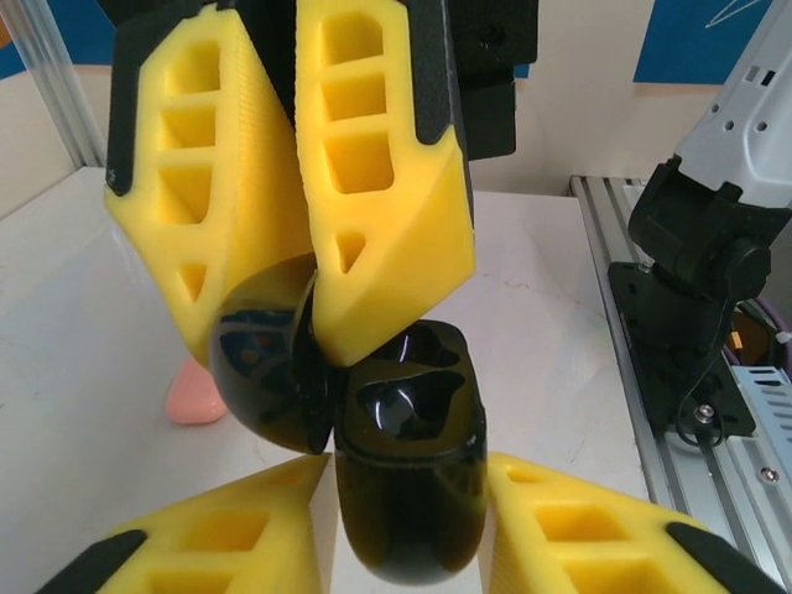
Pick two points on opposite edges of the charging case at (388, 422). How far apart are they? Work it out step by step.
Physical size ≈ 5.1 cm
Edges: (261, 275), (481, 528)
Size in pixels = √((481 - 261)² + (528 - 275)²) = 335 px
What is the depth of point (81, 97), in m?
0.70
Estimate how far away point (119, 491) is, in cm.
31.8
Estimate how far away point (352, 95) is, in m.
0.08
